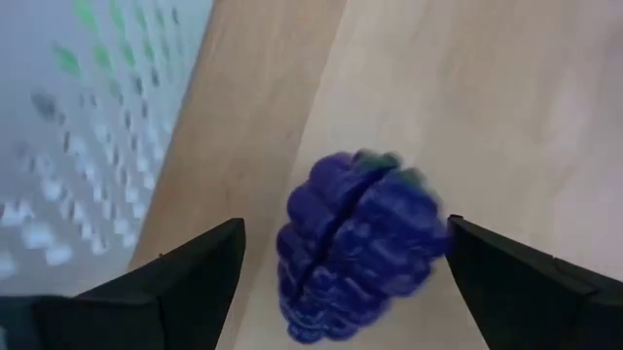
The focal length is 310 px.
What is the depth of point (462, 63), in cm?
13.5
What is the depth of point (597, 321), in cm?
5.4
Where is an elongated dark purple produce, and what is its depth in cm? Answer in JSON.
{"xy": [362, 239], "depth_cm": 8.9}
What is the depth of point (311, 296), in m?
0.098
